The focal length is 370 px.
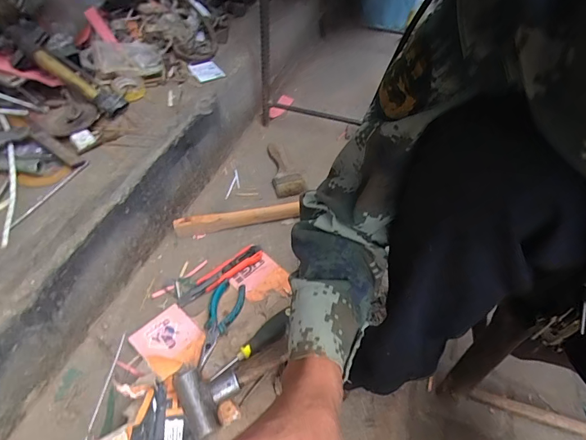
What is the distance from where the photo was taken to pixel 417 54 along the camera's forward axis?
0.265m

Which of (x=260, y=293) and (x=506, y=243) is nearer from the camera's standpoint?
(x=506, y=243)

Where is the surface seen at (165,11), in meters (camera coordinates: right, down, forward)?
(-0.324, -0.531, 0.944)

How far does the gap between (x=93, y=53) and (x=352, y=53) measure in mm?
869

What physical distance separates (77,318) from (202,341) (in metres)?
0.197

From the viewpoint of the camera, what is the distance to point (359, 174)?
1.210ft

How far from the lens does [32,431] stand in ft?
1.716

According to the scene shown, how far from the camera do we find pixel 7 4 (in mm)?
829

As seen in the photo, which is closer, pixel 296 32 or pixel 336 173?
pixel 336 173

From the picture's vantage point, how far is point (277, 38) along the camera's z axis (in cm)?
101.5

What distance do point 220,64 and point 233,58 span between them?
38 millimetres

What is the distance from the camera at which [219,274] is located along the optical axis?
2.264 feet

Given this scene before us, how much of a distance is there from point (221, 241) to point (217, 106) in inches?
12.04

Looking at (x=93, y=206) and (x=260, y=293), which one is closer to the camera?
(x=93, y=206)

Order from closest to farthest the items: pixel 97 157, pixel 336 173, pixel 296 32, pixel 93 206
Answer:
pixel 336 173 → pixel 93 206 → pixel 97 157 → pixel 296 32

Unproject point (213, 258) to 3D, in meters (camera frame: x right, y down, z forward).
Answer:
(-0.154, 0.075, 0.724)

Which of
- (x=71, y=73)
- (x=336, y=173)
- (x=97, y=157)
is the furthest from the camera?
(x=71, y=73)

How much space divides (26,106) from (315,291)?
2.429 ft

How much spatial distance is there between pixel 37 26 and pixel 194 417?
34.63 inches

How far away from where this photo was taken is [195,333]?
2.035ft

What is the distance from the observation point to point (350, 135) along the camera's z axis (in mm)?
1009

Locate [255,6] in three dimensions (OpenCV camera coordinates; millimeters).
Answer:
(-105, -597, 1036)

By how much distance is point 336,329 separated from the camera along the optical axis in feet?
1.067
